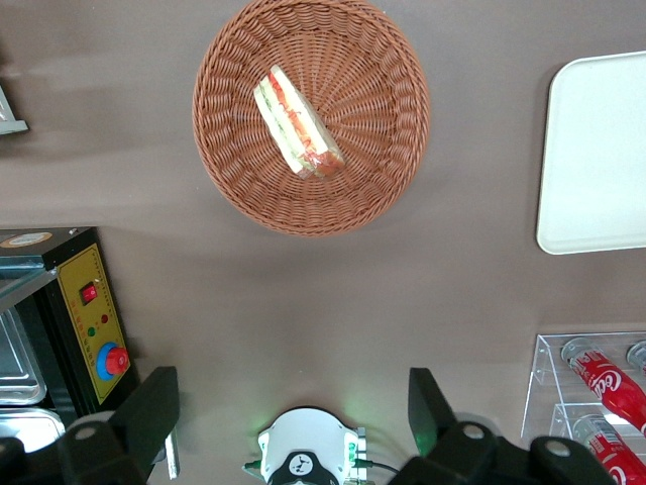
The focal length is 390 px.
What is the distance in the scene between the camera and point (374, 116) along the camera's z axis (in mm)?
517

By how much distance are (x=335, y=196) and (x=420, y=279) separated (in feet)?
0.625

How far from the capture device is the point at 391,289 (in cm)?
62.3

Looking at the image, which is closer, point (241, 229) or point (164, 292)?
point (241, 229)

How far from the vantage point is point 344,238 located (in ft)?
1.951

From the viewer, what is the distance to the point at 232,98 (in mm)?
515

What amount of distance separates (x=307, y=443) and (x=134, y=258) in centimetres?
41.0

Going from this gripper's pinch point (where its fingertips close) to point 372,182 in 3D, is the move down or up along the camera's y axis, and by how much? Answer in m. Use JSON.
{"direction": "up", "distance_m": 0.143}

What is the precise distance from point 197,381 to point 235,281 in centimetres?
22.2

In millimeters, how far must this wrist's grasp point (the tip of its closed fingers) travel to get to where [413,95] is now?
403

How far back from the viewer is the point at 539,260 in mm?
595

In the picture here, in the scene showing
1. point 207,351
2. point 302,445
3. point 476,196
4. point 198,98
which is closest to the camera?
point 198,98

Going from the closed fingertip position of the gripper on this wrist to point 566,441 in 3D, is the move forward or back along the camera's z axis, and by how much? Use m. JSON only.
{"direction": "back", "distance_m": 0.067}

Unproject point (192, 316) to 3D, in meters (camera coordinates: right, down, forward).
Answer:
(-0.225, 0.116, 0.658)

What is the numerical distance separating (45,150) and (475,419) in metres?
0.832

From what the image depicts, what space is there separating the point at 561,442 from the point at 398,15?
20.23 inches

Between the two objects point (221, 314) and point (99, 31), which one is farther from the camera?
point (221, 314)

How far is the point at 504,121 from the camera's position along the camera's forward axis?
52.4 cm

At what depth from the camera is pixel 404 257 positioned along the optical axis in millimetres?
602

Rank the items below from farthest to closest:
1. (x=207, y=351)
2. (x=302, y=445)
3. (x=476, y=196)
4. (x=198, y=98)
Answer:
(x=207, y=351), (x=302, y=445), (x=476, y=196), (x=198, y=98)

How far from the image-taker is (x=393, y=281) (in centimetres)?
61.8

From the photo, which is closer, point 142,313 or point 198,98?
point 198,98

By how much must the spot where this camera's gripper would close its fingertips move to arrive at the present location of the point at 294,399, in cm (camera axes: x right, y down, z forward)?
(-4.6, 22.5, 55.1)

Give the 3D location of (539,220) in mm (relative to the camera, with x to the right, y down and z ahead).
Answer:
(311, -39, 568)

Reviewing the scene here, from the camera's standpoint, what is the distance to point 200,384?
711 millimetres

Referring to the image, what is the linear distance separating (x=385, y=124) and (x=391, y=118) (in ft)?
0.036

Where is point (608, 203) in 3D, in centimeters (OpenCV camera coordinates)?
(40.5, -6.3, 55.8)
